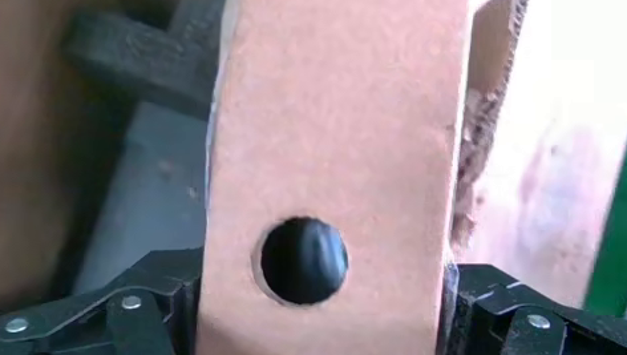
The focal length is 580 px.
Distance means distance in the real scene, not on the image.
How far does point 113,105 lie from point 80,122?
0.120ft

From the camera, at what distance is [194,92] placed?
1.453 ft

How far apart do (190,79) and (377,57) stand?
1.125 feet

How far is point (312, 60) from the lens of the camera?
4.77 inches

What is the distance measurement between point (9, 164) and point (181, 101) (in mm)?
138

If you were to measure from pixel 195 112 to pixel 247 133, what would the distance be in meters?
0.369

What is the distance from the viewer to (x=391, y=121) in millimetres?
120

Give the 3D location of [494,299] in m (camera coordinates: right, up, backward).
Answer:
(0.037, -0.025, -0.121)

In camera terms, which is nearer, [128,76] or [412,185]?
[412,185]

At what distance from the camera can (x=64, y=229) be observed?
1.682 ft

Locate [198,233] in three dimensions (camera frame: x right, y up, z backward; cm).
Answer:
(-10.3, -5.0, -50.9)

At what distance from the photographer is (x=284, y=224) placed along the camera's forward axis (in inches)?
4.77

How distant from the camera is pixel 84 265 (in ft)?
1.653

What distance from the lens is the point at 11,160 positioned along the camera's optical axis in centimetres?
41.2

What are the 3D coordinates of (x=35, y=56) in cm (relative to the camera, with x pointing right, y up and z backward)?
(-20.0, 8.7, -40.6)

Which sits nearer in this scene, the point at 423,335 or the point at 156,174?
the point at 423,335

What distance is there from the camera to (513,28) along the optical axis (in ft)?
1.057

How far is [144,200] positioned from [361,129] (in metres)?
0.419

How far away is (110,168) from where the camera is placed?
1.717 ft

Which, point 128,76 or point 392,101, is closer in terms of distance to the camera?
point 392,101

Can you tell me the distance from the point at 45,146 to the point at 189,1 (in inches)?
6.42
